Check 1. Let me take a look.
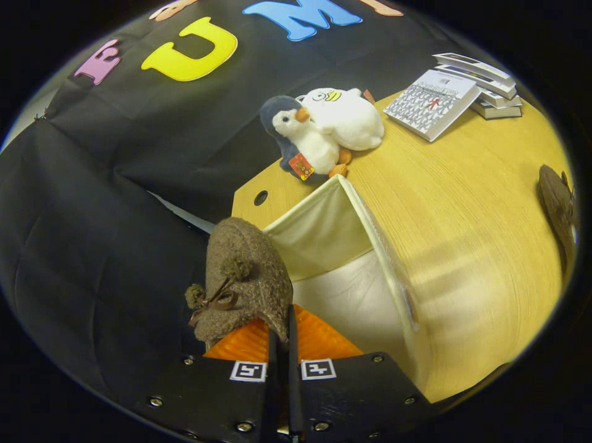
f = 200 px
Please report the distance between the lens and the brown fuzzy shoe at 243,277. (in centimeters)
12.5
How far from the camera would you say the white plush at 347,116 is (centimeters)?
33.8
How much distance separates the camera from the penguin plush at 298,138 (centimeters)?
35.9
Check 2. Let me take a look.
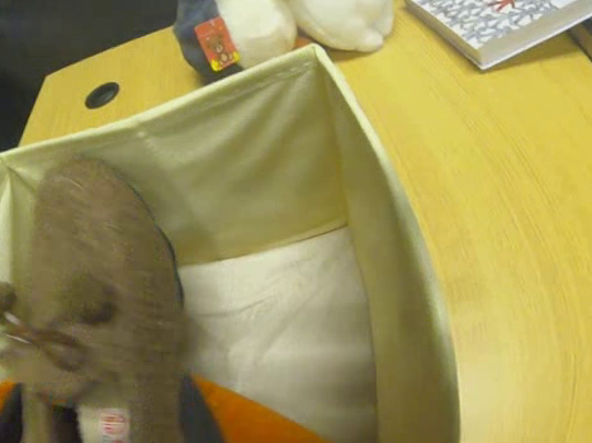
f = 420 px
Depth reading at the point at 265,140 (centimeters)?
21.3
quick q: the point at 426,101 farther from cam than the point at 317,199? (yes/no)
Yes.
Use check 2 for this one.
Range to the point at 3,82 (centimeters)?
63.1
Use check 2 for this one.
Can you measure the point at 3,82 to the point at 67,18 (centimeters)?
21.9
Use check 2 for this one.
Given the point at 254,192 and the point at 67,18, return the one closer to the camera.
point at 254,192
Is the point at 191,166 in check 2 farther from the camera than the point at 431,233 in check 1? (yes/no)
No.
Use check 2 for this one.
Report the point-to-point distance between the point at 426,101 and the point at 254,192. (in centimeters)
23.2
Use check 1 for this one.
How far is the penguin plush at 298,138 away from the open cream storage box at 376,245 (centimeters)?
30.7
